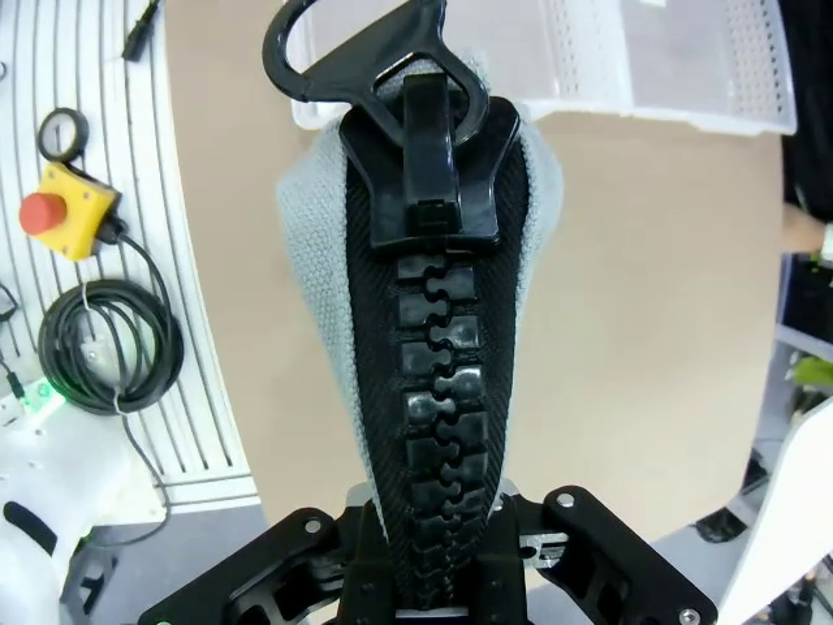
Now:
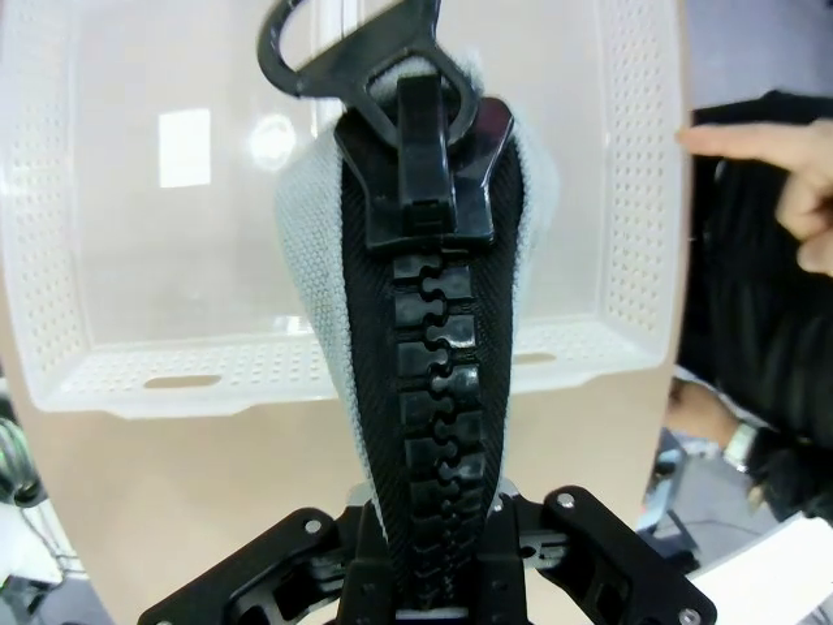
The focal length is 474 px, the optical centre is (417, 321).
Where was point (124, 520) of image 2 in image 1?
[321, 343]
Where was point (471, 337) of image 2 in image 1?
moved
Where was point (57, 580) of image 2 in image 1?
[159, 518]
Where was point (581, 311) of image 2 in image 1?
[722, 112]
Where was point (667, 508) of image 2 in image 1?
hidden
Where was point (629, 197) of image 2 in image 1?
[742, 24]
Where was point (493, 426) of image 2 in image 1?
on the gripper
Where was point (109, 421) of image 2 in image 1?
hidden
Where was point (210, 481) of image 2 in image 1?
hidden
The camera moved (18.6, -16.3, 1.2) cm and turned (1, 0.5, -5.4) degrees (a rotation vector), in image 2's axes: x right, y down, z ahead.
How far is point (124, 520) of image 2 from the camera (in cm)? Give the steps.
Match in image 1: (321, 343)
Lens distortion: too large to triangulate
Estimated depth ≈ 34.2 cm
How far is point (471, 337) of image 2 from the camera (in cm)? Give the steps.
Match in image 1: it moved, so can't triangulate
Estimated depth ≈ 7.6 cm
